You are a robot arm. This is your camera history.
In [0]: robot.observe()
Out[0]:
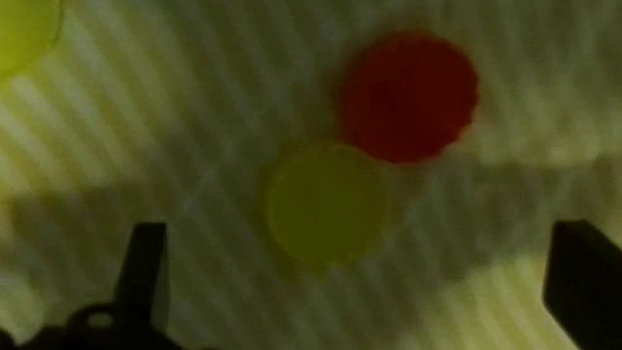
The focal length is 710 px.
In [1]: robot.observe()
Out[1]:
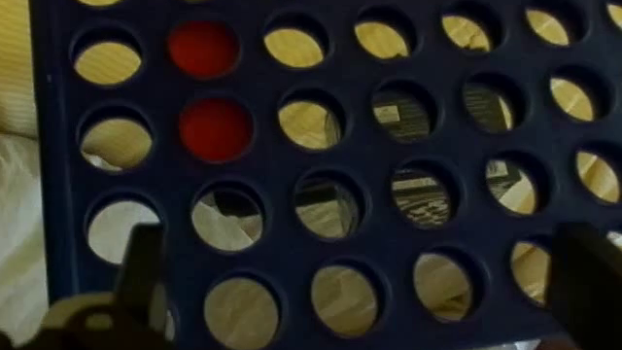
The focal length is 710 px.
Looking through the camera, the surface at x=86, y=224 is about 222 millimeters away.
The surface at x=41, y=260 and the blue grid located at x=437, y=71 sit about 374 millimeters from each other.
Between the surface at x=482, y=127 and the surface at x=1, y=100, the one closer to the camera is the surface at x=482, y=127.
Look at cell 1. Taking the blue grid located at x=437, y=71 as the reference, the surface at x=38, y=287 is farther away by 260 millimeters.
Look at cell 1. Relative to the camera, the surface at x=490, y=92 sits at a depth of 272 millimeters.
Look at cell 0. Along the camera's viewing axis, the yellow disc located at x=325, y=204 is 173 millimeters out.
